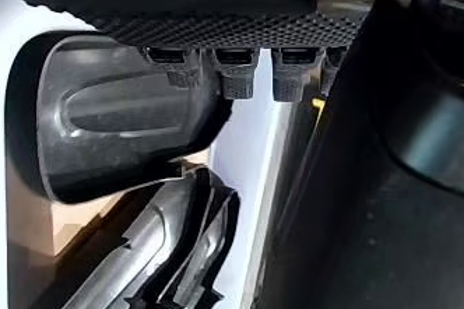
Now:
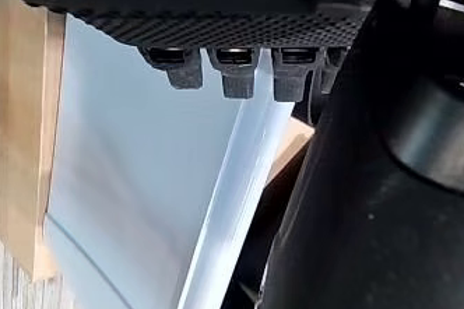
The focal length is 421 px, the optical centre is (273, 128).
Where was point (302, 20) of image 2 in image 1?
on the gripper
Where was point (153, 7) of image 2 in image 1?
on the gripper
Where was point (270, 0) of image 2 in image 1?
on the gripper
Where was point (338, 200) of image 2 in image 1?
on the gripper
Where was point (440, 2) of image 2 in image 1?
on the gripper
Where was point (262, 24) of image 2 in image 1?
on the gripper
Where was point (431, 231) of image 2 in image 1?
on the gripper
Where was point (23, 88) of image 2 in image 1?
out of view
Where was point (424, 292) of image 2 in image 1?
on the gripper
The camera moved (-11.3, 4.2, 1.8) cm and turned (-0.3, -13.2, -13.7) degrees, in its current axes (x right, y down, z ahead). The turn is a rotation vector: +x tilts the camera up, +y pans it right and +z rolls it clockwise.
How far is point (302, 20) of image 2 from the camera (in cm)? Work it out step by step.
Match in image 1: it moves with the camera, so can't triangulate
Depth by eye ~ 7.2 cm
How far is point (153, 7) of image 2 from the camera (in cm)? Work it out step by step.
Match in image 1: it moves with the camera, so can't triangulate
Depth by eye ~ 6.5 cm
